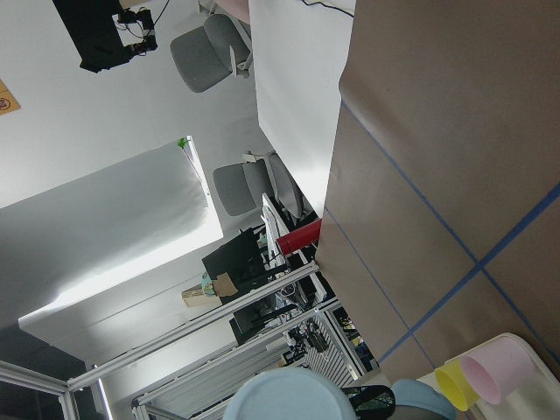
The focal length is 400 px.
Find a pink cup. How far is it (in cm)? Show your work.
Position in the image: (500, 365)
Endpoints: (472, 387), (520, 345)
Apparent size = √((520 − 472)² + (387 − 345)²) = 64 px
True size ≈ 9.8 cm
Depth = focal length × true size / apparent size = 400 × 9.8 / 64 = 61.3 cm
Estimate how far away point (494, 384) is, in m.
0.609
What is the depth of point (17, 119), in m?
2.547
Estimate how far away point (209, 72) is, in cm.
241.8
